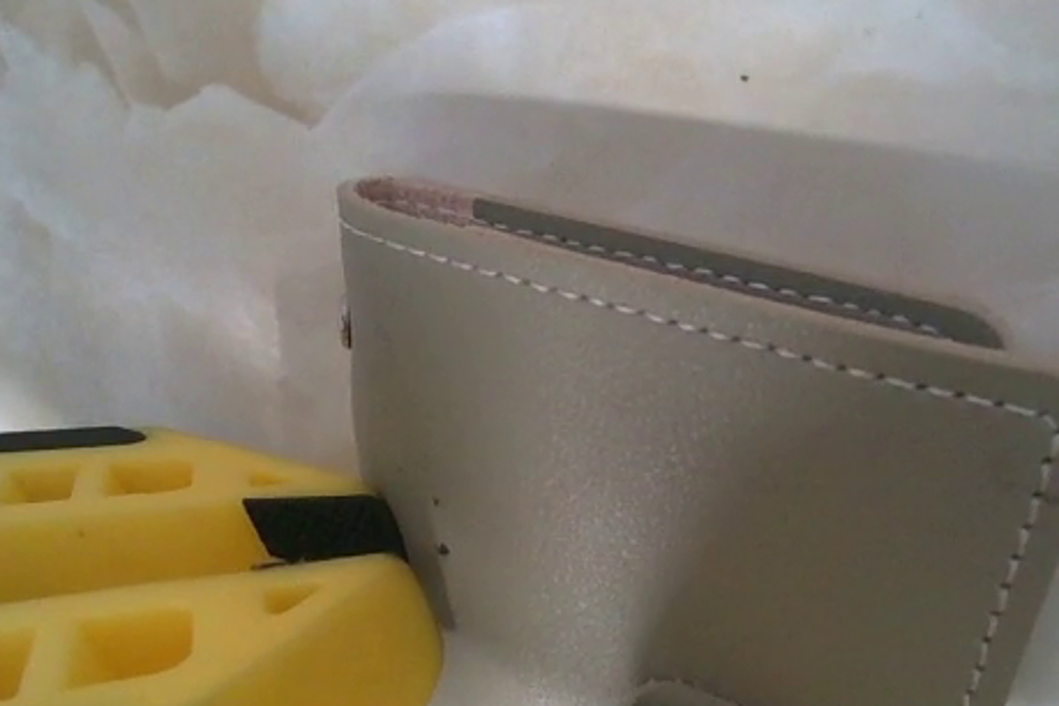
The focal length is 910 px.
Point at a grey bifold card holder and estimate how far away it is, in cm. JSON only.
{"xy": [750, 501], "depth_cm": 8.2}
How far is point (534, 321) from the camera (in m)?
0.087
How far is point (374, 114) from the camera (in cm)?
10.6
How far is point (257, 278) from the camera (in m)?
0.126
